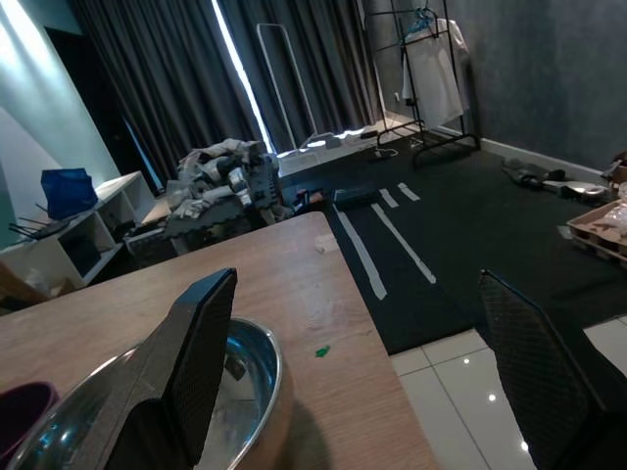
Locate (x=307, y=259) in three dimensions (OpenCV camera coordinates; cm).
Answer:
(-1.0, 3.7, 51.2)

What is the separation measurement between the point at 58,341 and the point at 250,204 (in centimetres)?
111.7

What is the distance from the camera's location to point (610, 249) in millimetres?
1361

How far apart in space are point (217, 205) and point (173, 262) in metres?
1.18

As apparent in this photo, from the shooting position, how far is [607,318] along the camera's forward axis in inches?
45.79

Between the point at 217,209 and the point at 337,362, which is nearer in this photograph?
the point at 337,362

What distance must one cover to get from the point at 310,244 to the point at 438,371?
0.83 metres

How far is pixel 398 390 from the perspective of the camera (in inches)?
11.16

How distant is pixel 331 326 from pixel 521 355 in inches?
11.43

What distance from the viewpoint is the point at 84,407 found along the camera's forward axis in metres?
0.28

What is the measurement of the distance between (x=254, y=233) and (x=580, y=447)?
608 millimetres

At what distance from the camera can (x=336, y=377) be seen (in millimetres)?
309

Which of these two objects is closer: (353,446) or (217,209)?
(353,446)

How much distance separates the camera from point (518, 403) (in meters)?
0.09

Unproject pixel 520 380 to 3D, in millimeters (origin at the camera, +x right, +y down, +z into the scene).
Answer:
(45, 33, 88)

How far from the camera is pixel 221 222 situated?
1.68 metres

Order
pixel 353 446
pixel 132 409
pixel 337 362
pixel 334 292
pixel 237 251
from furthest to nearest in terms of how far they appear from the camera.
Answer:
pixel 237 251 > pixel 334 292 > pixel 337 362 > pixel 353 446 > pixel 132 409

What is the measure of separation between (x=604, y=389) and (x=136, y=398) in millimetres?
77

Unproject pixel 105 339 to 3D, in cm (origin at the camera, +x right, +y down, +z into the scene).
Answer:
(-26.2, 13.5, 49.4)

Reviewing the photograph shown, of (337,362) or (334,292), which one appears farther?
(334,292)

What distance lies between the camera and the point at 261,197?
1.74m

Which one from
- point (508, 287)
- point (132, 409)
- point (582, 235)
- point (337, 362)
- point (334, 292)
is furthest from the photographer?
point (582, 235)

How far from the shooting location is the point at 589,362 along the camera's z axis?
0.233ft
